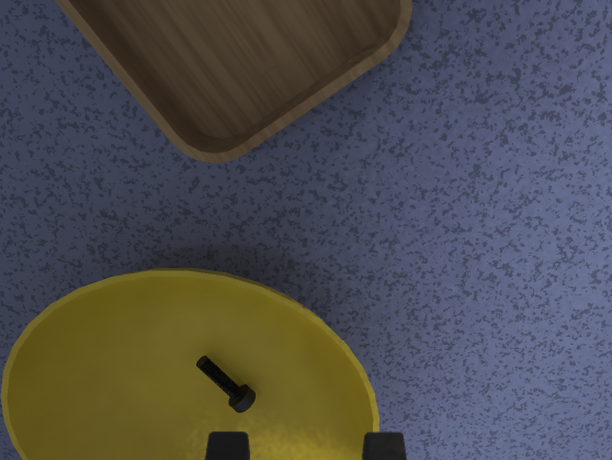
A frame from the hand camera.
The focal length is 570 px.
Looking at the image, does the bowl @ column 154, row 411 sit to the right of the end effector? Reply YES or NO.
NO.
Fingertips: closer than 4 in to the bolt @ column 228, row 385? Reply YES or NO.
NO.
Which way to the spot at column 201, row 311 from the tool tip, left or right?
Left.
Horizontally speaking, is the spot at column 158, row 251 right of the tool tip? Reply YES or NO.
NO.
